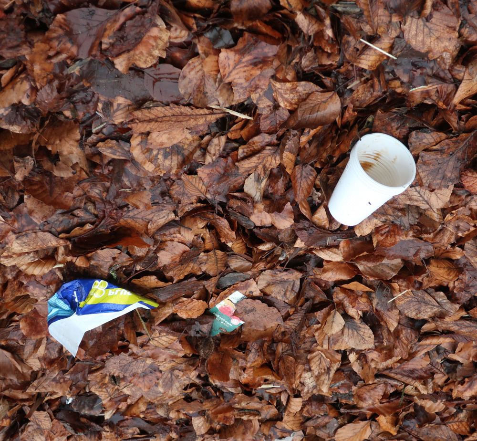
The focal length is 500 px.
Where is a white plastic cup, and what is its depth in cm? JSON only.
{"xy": [371, 178], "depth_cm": 50.8}
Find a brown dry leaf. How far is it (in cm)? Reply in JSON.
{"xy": [172, 123], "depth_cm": 51.9}
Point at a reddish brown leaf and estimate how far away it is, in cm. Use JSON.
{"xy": [247, 66], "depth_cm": 48.1}
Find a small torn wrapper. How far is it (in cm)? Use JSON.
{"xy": [88, 308], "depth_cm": 61.9}
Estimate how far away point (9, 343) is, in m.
0.709
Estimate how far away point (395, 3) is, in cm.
47.2
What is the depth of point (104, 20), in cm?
45.7
